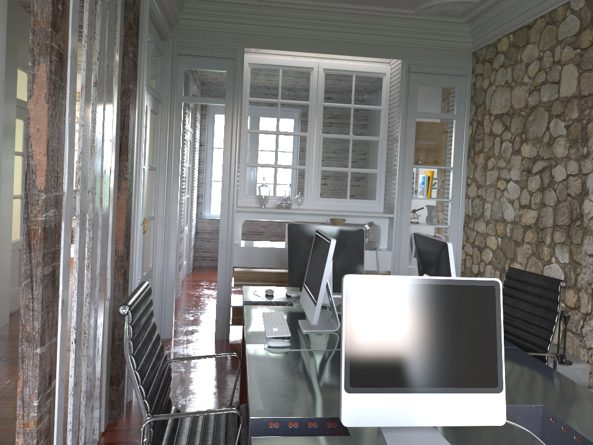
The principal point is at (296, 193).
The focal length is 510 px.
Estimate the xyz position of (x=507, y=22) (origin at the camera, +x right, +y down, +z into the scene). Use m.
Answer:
(1.72, -1.40, 4.18)

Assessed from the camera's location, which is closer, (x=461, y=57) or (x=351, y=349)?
(x=351, y=349)

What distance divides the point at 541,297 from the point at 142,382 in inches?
84.2

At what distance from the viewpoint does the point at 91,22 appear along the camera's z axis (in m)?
2.30

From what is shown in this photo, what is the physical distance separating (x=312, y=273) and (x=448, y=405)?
1.27m

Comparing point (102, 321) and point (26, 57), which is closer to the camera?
point (102, 321)

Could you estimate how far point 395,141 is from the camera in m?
4.87

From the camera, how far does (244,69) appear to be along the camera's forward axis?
4964 millimetres

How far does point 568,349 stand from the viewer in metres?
3.32

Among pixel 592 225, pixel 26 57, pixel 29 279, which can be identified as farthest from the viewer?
pixel 26 57

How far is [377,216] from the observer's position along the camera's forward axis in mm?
5019

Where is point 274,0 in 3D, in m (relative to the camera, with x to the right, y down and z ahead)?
(-0.19, -1.62, 4.30)

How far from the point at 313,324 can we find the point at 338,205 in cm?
279

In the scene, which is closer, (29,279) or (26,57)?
(29,279)

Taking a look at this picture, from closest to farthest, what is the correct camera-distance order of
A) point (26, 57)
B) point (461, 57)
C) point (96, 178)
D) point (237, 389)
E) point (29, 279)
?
1. point (29, 279)
2. point (96, 178)
3. point (237, 389)
4. point (461, 57)
5. point (26, 57)

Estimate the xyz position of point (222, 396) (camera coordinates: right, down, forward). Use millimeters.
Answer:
(-503, 1369, 3463)

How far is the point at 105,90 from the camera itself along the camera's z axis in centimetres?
259

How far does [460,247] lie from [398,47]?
1988mm

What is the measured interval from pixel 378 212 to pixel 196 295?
8.87ft

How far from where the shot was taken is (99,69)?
2.47 m

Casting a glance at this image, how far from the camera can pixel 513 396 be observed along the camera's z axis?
6.14ft

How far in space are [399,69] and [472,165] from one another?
44.8 inches

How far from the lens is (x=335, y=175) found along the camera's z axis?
5127mm
